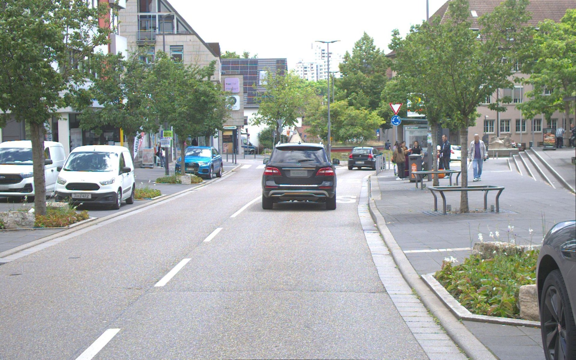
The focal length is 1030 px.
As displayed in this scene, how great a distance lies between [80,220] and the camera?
22183 mm

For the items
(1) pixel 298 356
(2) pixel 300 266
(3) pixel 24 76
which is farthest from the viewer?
(3) pixel 24 76

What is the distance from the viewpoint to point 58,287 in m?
12.2

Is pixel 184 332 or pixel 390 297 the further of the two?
pixel 390 297

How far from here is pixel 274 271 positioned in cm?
1339

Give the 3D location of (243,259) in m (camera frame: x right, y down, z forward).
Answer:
(-0.62, 1.20, 14.92)

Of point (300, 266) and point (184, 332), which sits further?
point (300, 266)

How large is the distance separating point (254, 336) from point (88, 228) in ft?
43.4

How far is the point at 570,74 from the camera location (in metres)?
55.3

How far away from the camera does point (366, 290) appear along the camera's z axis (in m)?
11.7

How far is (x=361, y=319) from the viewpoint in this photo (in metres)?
9.61

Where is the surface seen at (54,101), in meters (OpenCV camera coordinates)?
(-5.09, -1.63, 22.54)

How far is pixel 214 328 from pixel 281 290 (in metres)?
2.51

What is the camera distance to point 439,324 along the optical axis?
9529 millimetres

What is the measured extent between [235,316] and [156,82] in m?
23.8

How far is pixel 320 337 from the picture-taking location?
872 centimetres

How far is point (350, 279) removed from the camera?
12.6 metres

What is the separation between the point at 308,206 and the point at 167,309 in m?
17.7

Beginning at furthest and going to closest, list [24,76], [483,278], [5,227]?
[24,76] > [5,227] > [483,278]

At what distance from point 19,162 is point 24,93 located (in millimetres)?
8923

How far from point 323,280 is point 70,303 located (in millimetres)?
3251

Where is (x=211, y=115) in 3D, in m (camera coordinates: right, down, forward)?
(-3.35, -2.71, 46.42)

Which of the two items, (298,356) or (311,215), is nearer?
(298,356)
